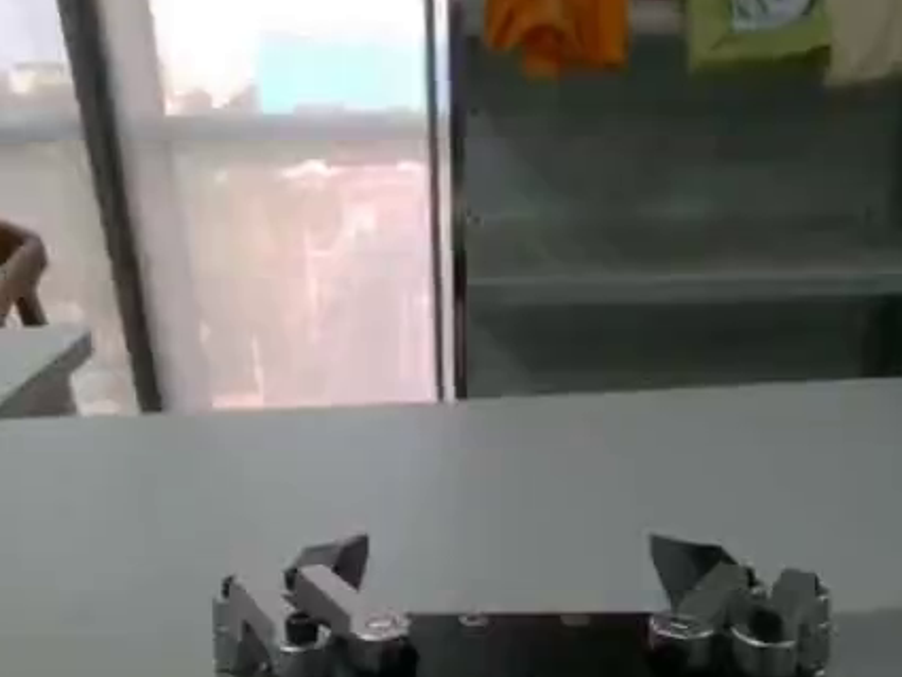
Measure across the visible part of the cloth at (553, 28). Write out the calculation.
True size ≈ 18.0 cm
Opposite edges: (487, 28), (627, 28)
Apparent size = 627 - 487 = 140 px
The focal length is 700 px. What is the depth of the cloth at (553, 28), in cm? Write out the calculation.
Depth = focal length · true size / apparent size = 700 · 18.0 / 140 = 90.0 cm
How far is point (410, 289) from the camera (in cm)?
159.8
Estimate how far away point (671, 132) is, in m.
1.324
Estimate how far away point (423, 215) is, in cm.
153.6
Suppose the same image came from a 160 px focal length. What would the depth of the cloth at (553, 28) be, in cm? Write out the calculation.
Depth = focal length · true size / apparent size = 160 · 18.0 / 140 = 20.6 cm
